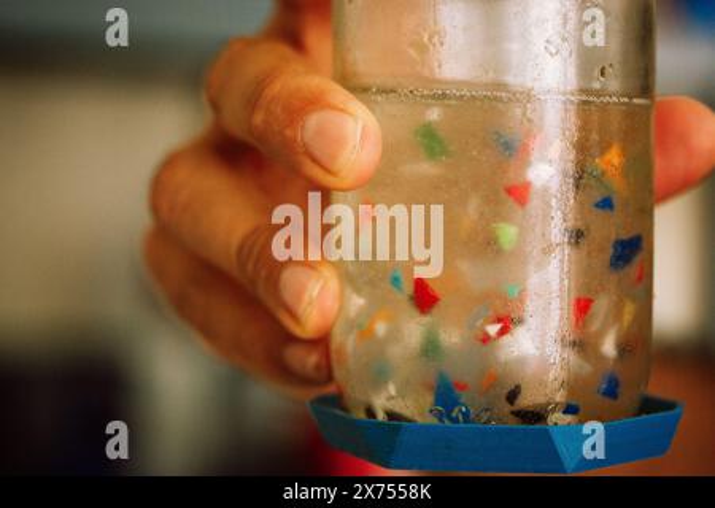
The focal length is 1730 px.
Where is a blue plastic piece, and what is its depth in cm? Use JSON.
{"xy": [498, 440], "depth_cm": 33.7}
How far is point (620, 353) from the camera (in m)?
0.363
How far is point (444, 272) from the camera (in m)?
0.353
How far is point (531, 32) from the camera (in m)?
0.347
